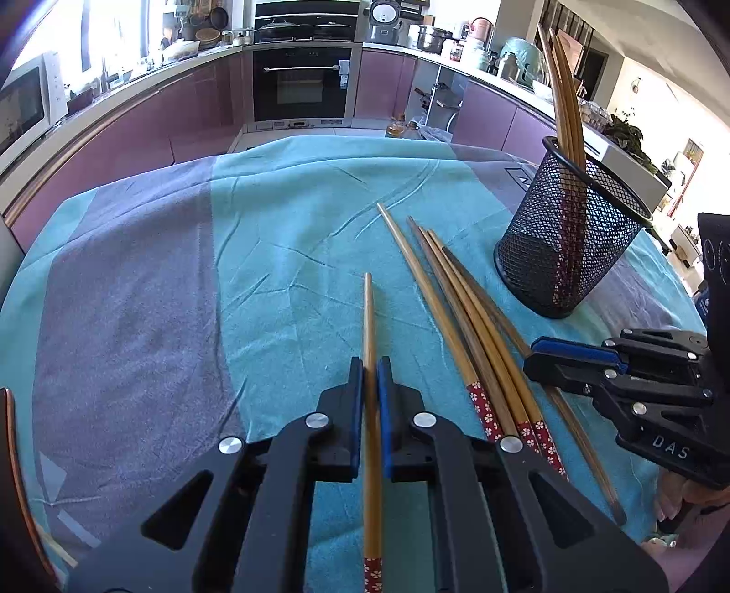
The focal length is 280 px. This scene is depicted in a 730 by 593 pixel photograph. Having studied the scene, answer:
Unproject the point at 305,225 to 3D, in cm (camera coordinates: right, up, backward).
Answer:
(-4.4, 4.9, -18.5)

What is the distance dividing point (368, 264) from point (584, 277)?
136 mm

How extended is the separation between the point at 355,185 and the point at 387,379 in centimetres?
17.1

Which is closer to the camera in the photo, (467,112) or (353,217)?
(353,217)

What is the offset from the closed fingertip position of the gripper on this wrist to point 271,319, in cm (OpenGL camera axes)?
(-5.1, 2.3, -1.0)

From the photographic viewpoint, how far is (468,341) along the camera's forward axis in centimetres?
13.7

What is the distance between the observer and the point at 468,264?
182 mm

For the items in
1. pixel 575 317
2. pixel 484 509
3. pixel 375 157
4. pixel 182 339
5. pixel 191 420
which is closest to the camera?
pixel 484 509

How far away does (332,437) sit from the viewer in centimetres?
7.1

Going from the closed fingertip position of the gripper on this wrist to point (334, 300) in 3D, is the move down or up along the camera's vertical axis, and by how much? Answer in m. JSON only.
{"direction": "up", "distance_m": 0.033}

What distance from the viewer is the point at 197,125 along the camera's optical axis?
38.82 inches

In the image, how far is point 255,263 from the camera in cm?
16.1

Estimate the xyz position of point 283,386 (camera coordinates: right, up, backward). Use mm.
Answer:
(-40, -42, -121)

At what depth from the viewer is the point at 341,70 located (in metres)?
1.633

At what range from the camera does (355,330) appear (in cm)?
14.4

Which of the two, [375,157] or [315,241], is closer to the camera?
[315,241]

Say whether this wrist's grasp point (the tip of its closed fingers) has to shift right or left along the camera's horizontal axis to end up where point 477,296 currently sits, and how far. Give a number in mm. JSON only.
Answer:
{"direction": "right", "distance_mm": 63}

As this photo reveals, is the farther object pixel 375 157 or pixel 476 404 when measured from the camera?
pixel 375 157

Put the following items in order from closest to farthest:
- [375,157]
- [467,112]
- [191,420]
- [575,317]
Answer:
[191,420]
[575,317]
[375,157]
[467,112]

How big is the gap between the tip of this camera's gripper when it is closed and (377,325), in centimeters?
2.6

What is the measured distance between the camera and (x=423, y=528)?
8.8cm

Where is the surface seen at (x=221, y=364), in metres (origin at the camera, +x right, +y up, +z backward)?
(-0.072, -0.033, -0.121)

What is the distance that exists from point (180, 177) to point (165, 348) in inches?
6.97

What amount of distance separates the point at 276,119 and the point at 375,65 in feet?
3.024

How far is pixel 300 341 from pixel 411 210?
0.135 metres

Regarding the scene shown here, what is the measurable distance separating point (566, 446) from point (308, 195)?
0.793 ft

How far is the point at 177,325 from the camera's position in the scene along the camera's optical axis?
128 mm
